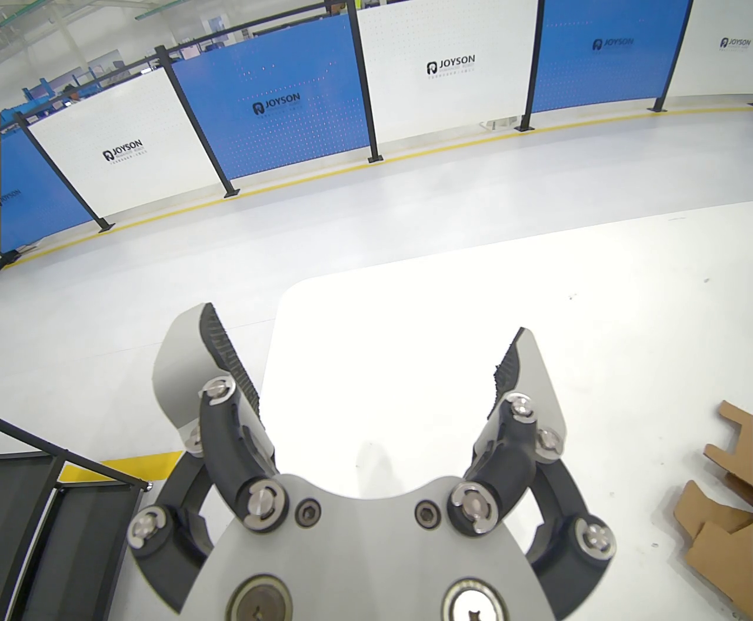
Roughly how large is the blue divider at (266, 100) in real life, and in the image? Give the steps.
Real span ≈ 135.4 cm
Edges: (197, 118), (358, 78)
Span in the image = √((358 - 197)² + (118 - 78)²) = 166 px
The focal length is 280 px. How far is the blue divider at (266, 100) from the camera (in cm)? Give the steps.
Depth = focal length × real span / span in the image = 280 × 135.4 / 166 = 228.4 cm
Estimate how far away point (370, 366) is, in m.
0.324
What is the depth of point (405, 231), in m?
1.767
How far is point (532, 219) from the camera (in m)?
1.608
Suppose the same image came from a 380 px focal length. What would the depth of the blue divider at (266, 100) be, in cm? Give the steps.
Depth = focal length × real span / span in the image = 380 × 135.4 / 166 = 310.0 cm
